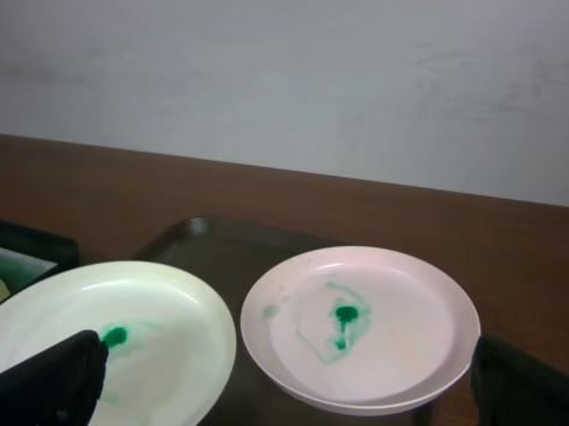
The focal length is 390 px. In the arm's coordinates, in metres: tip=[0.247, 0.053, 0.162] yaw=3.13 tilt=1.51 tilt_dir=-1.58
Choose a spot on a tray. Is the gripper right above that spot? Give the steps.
Tray: at (217, 237)
Going straight down, the gripper lands: below the picture
Gap right in the picture: about -0.082 m
Gap up in the picture: about 0.327 m
Picture right, in the arm's axes = (cos(yaw), sin(yaw)) = (cos(3.13), sin(3.13)) = (-1.000, 0.012)
Picture up, in the arm's axes = (-sin(yaw), cos(yaw)) = (-0.012, -1.000)
Move = gap right * picture right + gap up * picture up = -0.082 * (-1.000, 0.012) + 0.327 * (-0.012, -1.000) = (0.078, -0.328) m
Goal = tip + move = (0.247, 0.053) + (0.078, -0.328) = (0.325, -0.275) m
Length of the move = sqrt(0.078^2 + (-0.328)^2) = 0.337 m
Lined up (within 0.02 m)? 0.337 >= 0.02, so no
